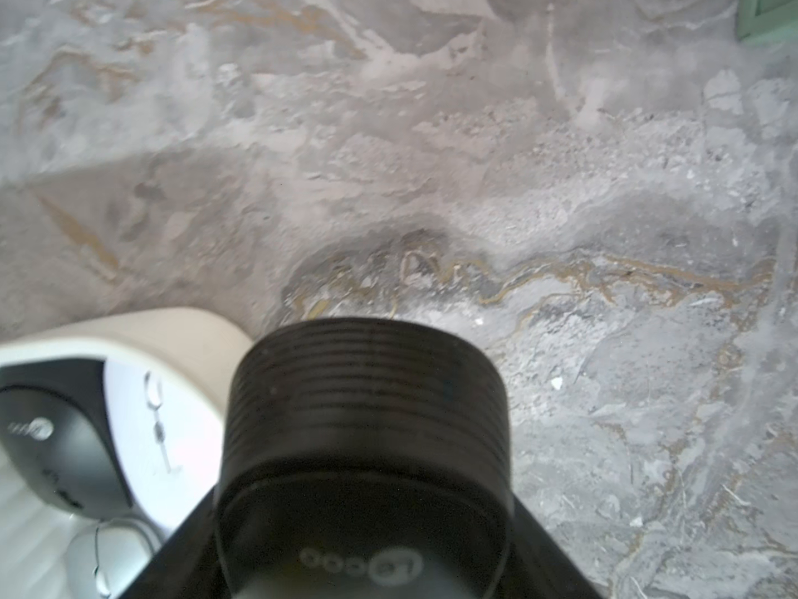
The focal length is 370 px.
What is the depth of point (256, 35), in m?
0.148
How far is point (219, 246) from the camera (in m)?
0.172
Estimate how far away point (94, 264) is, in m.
0.181
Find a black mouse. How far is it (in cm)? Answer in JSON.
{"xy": [44, 398], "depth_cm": 16.3}
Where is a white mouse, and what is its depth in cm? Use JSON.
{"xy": [167, 426], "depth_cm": 16.7}
